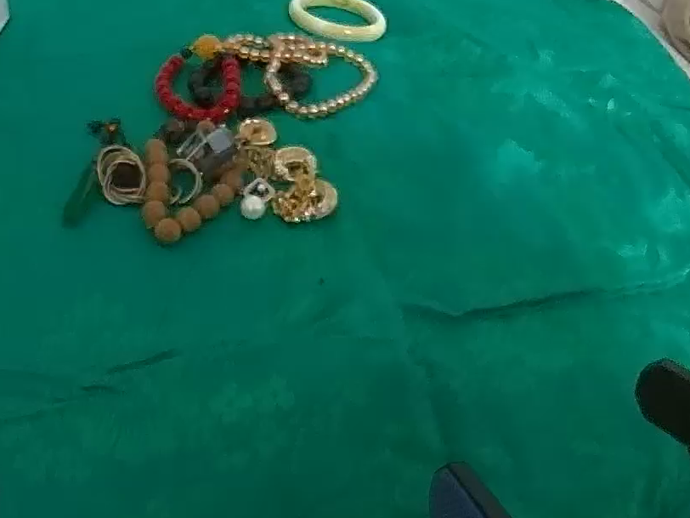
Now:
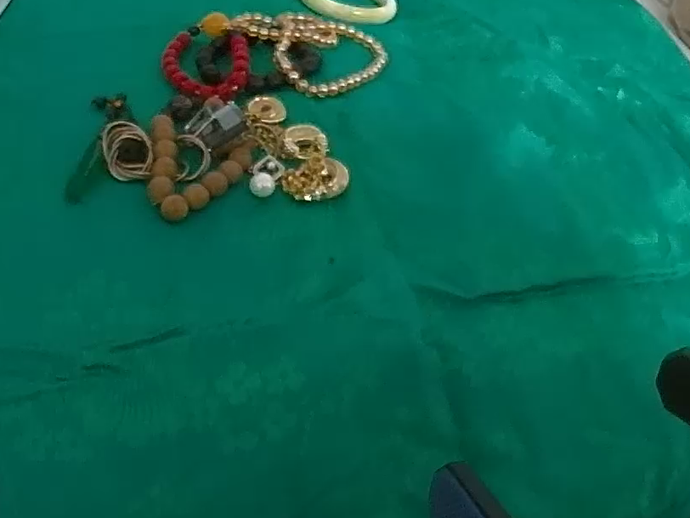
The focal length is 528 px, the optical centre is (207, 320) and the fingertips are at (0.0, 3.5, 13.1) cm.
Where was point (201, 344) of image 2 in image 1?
[195, 365]
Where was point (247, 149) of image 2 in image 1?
[238, 172]
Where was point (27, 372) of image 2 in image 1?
[27, 394]
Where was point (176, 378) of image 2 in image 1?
[171, 399]
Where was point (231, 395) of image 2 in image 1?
[224, 414]
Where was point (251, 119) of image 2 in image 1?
[241, 142]
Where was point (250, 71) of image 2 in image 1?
[241, 94]
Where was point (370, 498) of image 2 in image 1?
[359, 511]
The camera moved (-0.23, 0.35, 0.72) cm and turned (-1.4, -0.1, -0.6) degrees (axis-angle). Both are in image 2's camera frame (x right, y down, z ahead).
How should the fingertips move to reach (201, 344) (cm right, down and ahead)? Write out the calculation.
Match in image 1: (195, 365)
Lens distortion: small
With the camera's turn undone = (195, 365) rotated by (1.4, 0.1, 0.6) degrees = (196, 352)
Parallax in y = 352 - 344 = 8 px, too small to triangulate
Estimated depth ≈ 20.7 cm
Right of the camera = (x - centre x) · depth / focal length = (201 - 207) · 20.7 / 528 = -0.2 cm
Down from the camera = (y - centre y) · depth / focal length = (344 - 320) · 20.7 / 528 = 0.9 cm
From the fingertips = (right, down, depth) - fingertips = (-0.2, 0.9, 20.7) - (0.0, 3.5, 13.1) = (-0.2, -2.6, 7.6) cm
If I closed now, would that point be between the fingertips? no
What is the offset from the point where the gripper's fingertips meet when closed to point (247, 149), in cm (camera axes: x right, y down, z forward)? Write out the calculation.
Match in image 1: (238, 172)
Lens distortion: small
With the camera's turn undone = (238, 172) rotated by (1.4, 0.1, 0.6) degrees = (241, 158)
Parallax in y = 158 - 149 = 9 px, too small to triangulate
Estimated depth ≈ 25.4 cm
Right of the camera ≈ 2.0 cm
Down from the camera ≈ -8.5 cm
From the fingertips = (right, down, depth) - fingertips = (2.0, -8.5, 25.4) - (0.0, 3.5, 13.1) = (2.0, -12.0, 12.3) cm
If I closed now, would that point be between the fingertips? no
